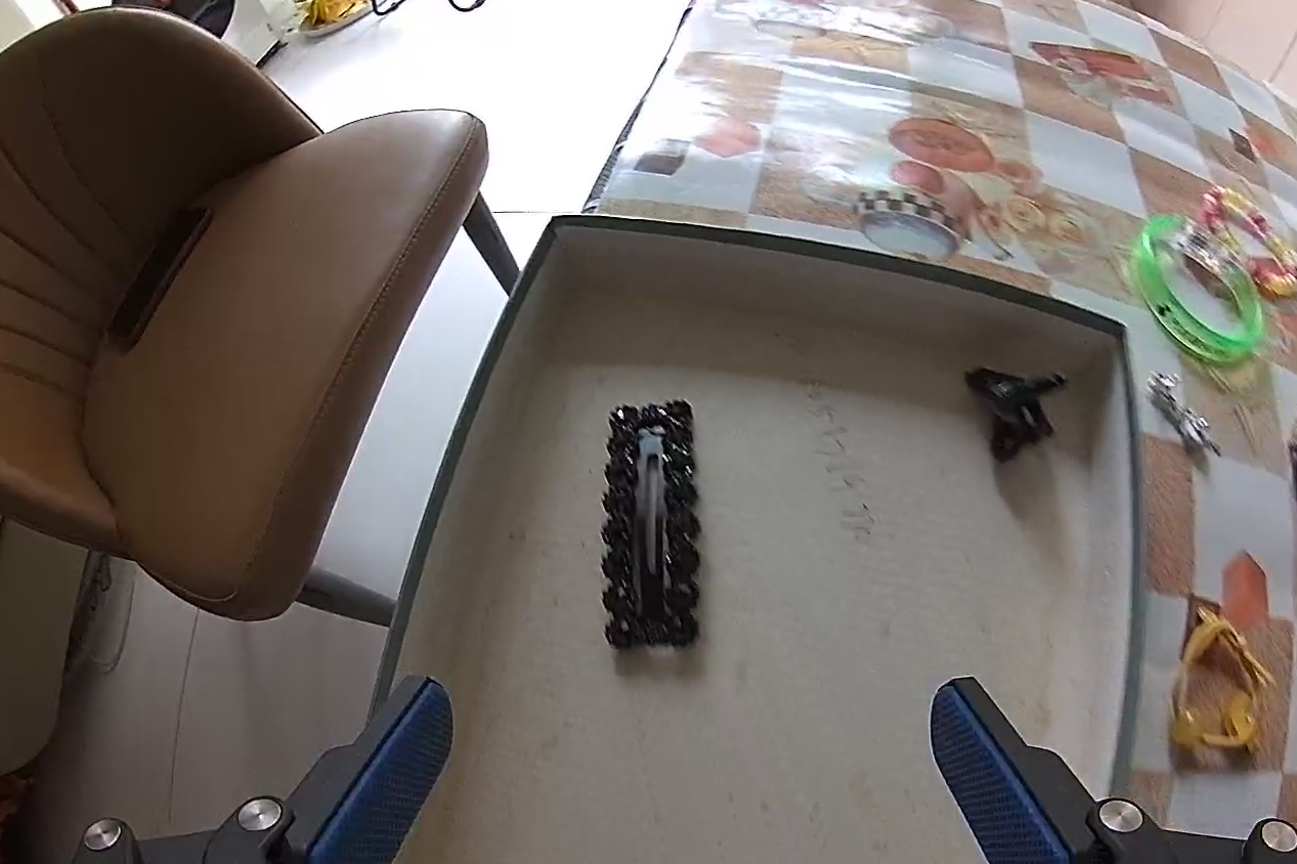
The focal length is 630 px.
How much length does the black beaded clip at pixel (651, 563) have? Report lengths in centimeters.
7.7 cm.
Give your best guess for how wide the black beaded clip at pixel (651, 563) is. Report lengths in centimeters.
2.8 cm.
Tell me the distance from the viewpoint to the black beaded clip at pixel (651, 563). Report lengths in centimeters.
18.8 cm.
